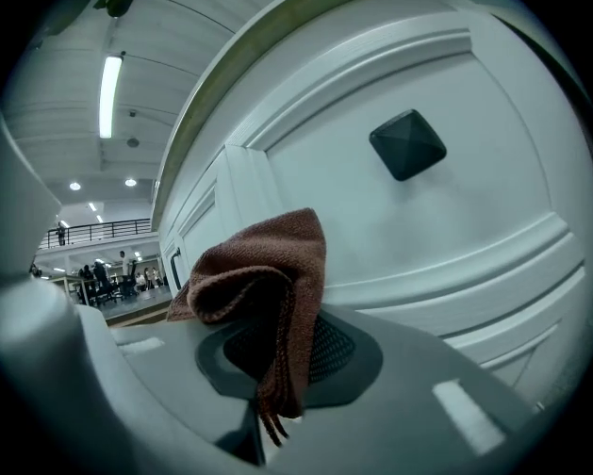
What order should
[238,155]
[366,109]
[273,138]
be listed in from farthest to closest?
[238,155], [273,138], [366,109]

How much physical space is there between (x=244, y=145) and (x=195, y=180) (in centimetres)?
14.1

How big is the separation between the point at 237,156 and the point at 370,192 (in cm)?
13.2

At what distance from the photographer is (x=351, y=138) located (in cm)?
7.9

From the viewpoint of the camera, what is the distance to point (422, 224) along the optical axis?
6.6 cm

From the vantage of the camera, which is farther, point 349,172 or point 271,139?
point 271,139

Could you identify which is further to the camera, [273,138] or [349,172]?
[273,138]

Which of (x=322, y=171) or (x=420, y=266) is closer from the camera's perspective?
(x=420, y=266)

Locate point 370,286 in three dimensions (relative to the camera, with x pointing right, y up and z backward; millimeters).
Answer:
(49, -33, -85)

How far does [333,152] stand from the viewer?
0.285 ft

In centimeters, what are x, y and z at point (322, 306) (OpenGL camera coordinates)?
(1.8, -4.8, -9.2)

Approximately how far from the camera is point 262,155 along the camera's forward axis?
0.115m

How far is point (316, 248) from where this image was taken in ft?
0.311

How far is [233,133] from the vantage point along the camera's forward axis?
130 millimetres

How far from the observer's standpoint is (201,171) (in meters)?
0.186

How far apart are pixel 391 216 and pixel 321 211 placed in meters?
0.046

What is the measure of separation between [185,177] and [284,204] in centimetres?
25.9

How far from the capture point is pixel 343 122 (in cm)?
7.8

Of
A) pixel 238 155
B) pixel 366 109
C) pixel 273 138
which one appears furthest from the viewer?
pixel 238 155

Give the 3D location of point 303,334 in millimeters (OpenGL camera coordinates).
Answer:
(4, -60, -79)

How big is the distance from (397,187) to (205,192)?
0.226m

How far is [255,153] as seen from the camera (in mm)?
118

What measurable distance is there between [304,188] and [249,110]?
0.114m
